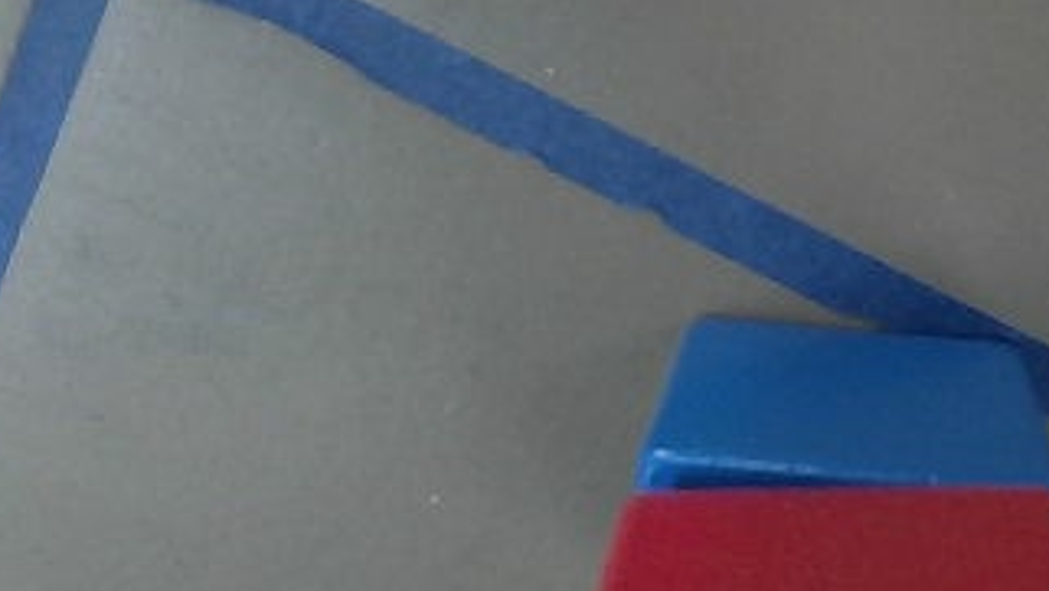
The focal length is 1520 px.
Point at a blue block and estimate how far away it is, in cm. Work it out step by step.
Location: (772, 406)
Edges: (662, 403), (1038, 406)
Apparent size = √((1038 - 662)² + (406 - 403)²) = 376 px
Real size ≈ 4.8 cm
Depth = focal length × real size / apparent size = 1520 × 4.8 / 376 = 19.4 cm
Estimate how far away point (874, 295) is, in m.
0.218
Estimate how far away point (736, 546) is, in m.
0.156
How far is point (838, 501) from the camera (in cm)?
16.7
